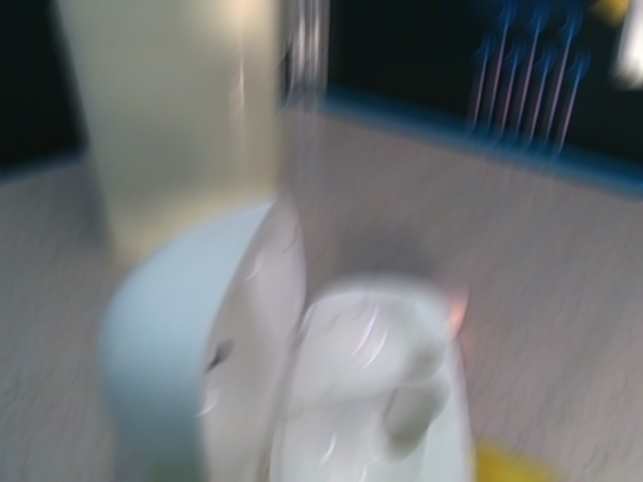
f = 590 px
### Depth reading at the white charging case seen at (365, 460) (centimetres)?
5.8

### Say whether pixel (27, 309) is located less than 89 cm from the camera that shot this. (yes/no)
yes

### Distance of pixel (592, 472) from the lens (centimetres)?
25.8

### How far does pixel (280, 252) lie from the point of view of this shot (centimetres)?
8.1

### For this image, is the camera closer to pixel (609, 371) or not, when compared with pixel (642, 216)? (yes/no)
yes

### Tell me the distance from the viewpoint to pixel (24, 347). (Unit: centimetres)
33.3

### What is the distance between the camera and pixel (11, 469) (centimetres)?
26.0

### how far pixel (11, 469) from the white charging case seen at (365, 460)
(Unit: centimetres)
25.7

